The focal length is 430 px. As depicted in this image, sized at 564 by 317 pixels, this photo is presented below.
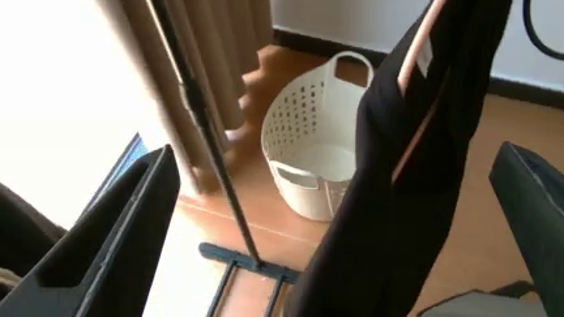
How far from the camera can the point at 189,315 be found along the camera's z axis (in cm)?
130.9

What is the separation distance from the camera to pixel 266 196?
5.029 ft

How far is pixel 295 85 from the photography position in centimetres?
136.4

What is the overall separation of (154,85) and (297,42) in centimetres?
95.4

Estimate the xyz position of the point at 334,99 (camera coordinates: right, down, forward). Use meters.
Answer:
(0.181, -0.200, 1.449)

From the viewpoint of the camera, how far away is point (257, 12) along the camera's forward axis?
173.5 cm

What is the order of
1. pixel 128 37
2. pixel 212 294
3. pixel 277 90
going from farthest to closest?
pixel 277 90 > pixel 212 294 > pixel 128 37

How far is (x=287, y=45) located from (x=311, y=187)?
3.188 ft

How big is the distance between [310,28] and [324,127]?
0.535 m

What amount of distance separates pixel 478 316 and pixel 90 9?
44.46 inches

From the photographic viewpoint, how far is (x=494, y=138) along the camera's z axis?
61.67 inches

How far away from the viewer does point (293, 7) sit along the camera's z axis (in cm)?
178.7

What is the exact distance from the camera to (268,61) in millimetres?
1933

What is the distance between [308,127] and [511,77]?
0.831 m

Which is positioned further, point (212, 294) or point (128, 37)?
point (212, 294)

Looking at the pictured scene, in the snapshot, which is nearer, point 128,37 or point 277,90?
point 128,37

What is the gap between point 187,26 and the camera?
3.629 feet

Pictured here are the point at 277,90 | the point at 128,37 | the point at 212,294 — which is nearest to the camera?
the point at 128,37

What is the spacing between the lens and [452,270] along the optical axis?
51.41 inches

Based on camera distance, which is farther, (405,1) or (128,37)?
(405,1)

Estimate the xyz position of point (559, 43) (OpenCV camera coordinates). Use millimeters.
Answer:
(969, -403, 1427)

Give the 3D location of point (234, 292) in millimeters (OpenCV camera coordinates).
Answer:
(-151, 428, 1334)

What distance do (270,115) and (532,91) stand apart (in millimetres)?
1065
